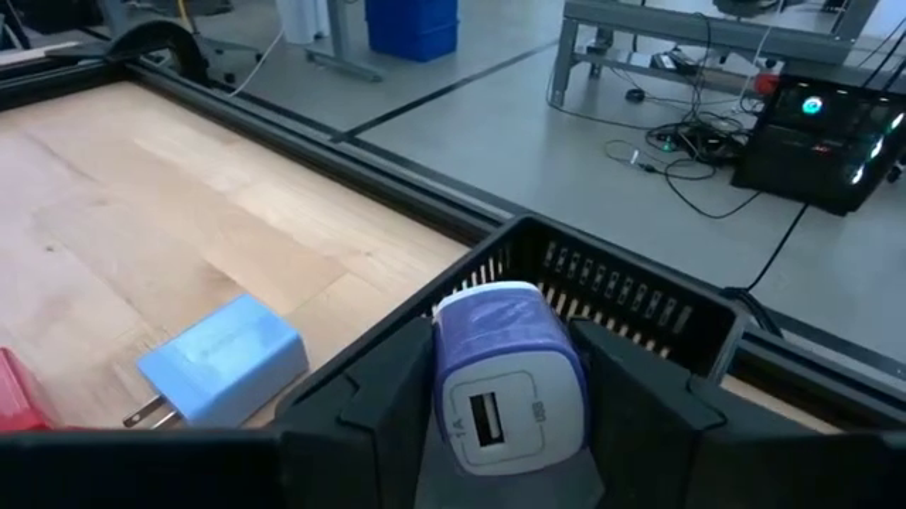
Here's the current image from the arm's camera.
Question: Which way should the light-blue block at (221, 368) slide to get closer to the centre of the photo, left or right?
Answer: Right

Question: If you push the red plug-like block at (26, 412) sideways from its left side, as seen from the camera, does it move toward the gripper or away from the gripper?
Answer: Toward the gripper

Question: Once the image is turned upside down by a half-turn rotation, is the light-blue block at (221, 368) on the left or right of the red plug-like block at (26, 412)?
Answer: Left

